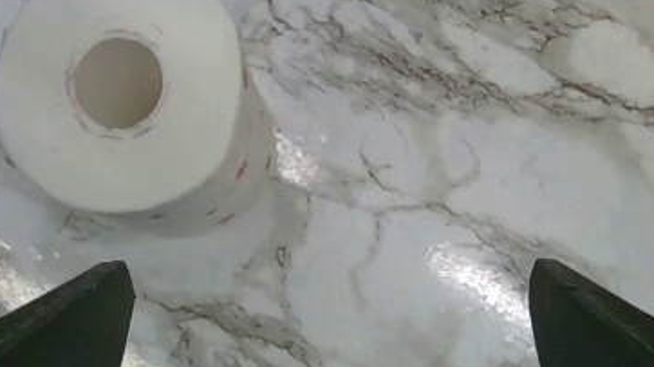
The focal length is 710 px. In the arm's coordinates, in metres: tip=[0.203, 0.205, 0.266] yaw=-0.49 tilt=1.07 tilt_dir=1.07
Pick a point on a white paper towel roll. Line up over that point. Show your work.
White paper towel roll: pixel (127, 102)
Where the gripper would land: (332, 311)
Error right in the image ≈ -0.089 m
Error up in the image ≈ 0.088 m
Image right, in the arm's axes = (cos(yaw), sin(yaw)) = (cos(-0.49), sin(-0.49)) = (0.882, -0.471)
Image up, in the arm's axes = (-sin(yaw), cos(yaw)) = (0.471, 0.882)
Move = error right × image right + error up × image up = -0.089 × (0.882, -0.471) + 0.088 × (0.471, 0.882) = (-0.037, 0.120) m
Target = tip + move = (0.203, 0.205) + (-0.037, 0.120) = (0.166, 0.325) m
Length of the move = √((-0.037)² + 0.120²) = 0.126 m
Lined up already (within 0.02 m)? 0.126 ≥ 0.02, so no
